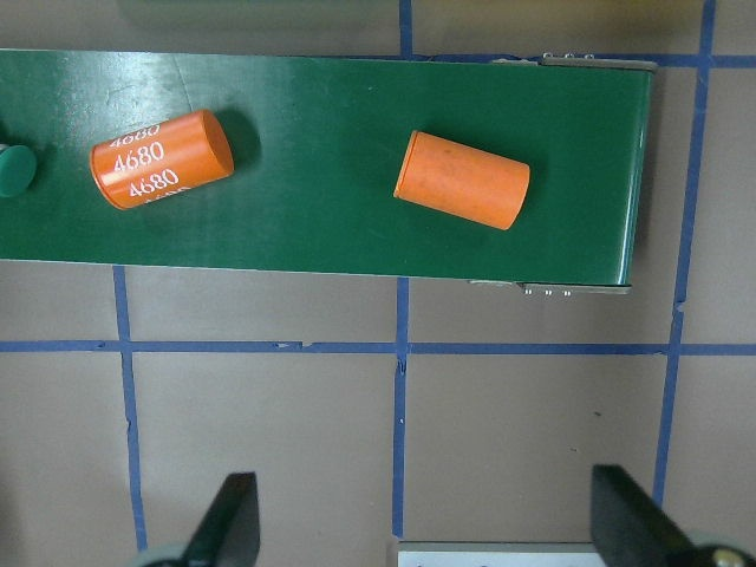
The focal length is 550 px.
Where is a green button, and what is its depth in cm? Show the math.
Pixel: (17, 158)
Opposite edges: (18, 145), (18, 194)
Apparent span = 194 - 145 = 49 px
Real span ≈ 3.4 cm
Depth = focal length × real span / apparent span = 550 × 3.4 / 49 = 38.2 cm
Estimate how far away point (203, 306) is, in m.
0.48
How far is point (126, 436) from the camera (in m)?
0.50
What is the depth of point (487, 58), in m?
0.44
